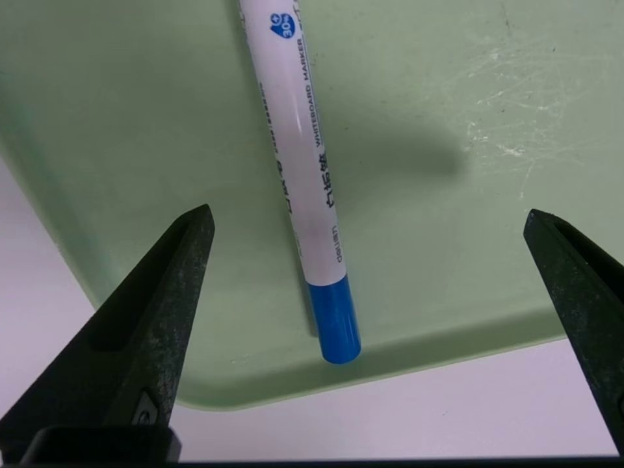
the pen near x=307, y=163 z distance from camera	13.2 centimeters
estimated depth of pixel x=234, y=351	18.2 centimeters
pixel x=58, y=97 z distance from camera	13.7 centimeters
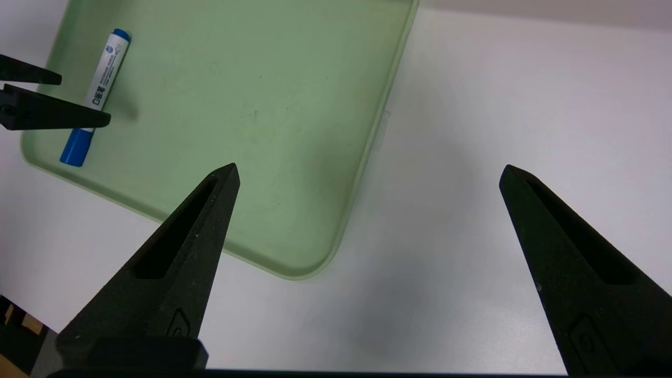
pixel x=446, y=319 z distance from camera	22.4 centimeters
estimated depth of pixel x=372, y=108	25.9 centimeters
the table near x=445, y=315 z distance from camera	22.4 centimeters
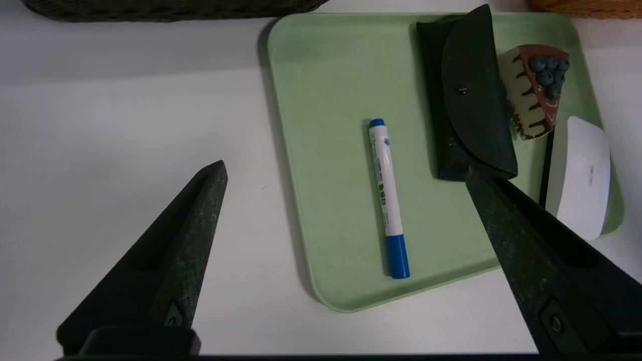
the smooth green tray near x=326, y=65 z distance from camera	30.7 centimeters
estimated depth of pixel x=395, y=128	31.6 centimeters
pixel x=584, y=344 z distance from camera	7.0 centimeters
